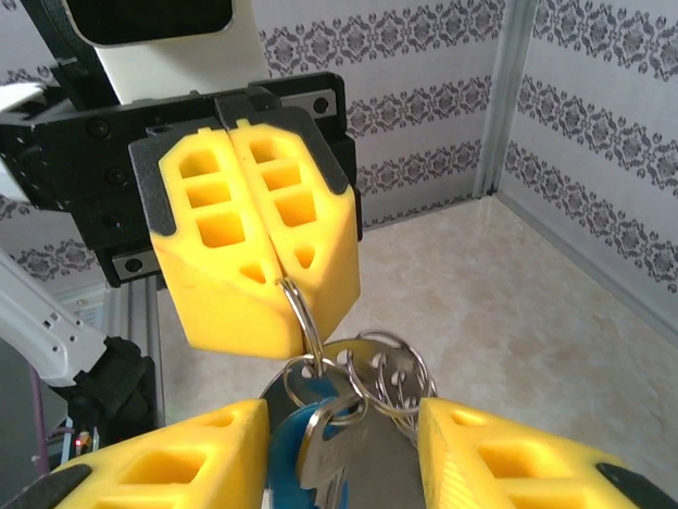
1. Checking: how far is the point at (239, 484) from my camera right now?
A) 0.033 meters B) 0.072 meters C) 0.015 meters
B
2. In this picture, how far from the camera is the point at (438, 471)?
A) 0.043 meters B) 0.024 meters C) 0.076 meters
C
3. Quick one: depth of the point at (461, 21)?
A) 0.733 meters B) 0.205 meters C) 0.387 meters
A
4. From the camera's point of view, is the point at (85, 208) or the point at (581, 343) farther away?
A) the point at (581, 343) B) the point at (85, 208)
A
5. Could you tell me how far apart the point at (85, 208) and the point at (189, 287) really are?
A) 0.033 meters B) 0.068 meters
B
